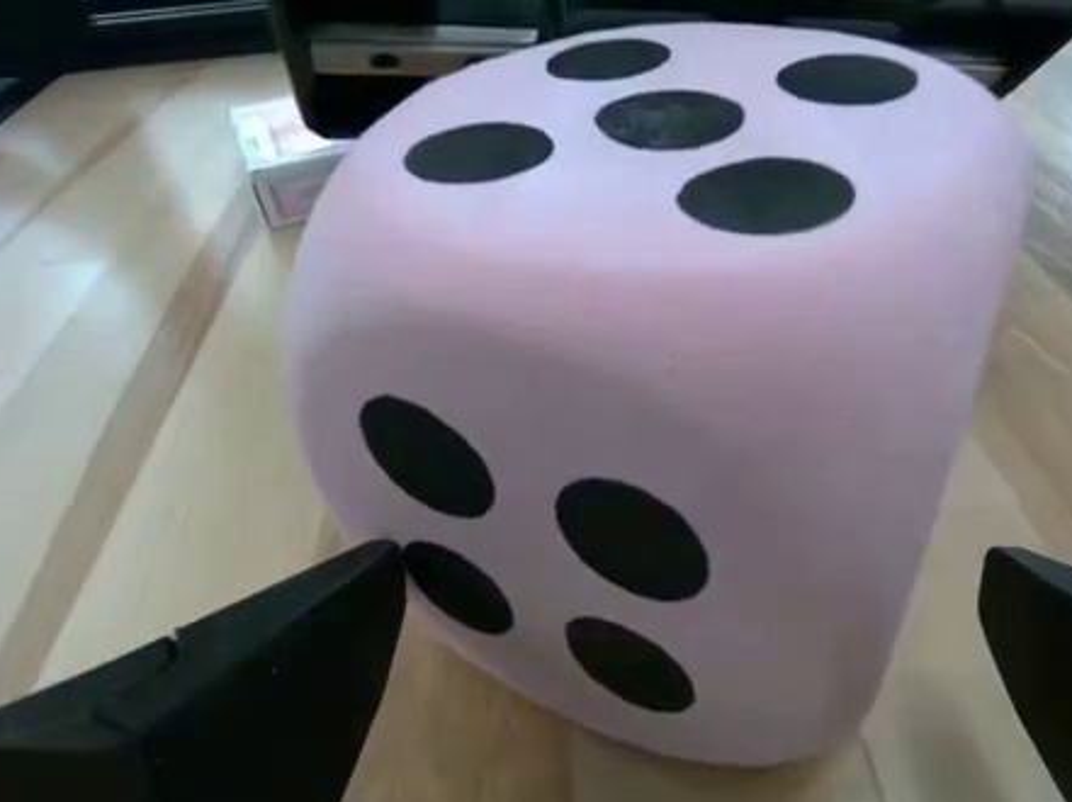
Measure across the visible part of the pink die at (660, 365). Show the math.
Physical size ≈ 7.4 cm
Endpoints: (296, 262), (953, 449)
Apparent size = √((953 − 296)² + (449 − 262)²) = 683 px
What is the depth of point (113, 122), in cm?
33.4
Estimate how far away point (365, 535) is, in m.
0.110
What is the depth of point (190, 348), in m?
0.205
